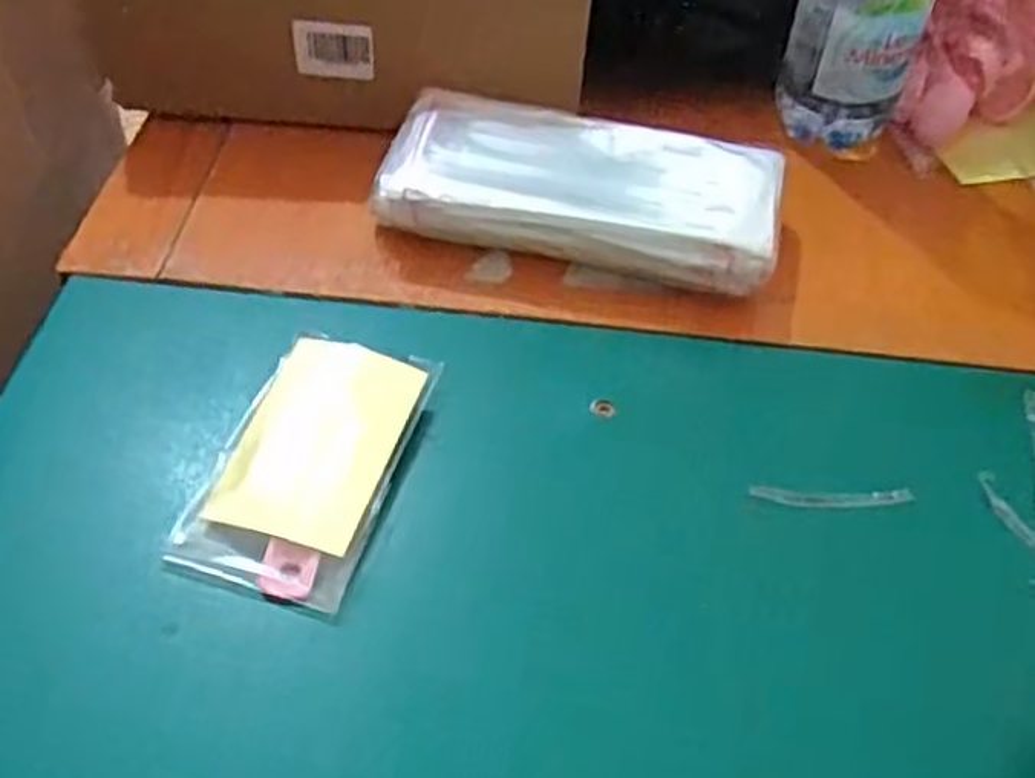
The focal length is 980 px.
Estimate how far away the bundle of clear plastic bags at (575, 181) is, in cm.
48.9
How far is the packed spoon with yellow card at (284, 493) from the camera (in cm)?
39.7
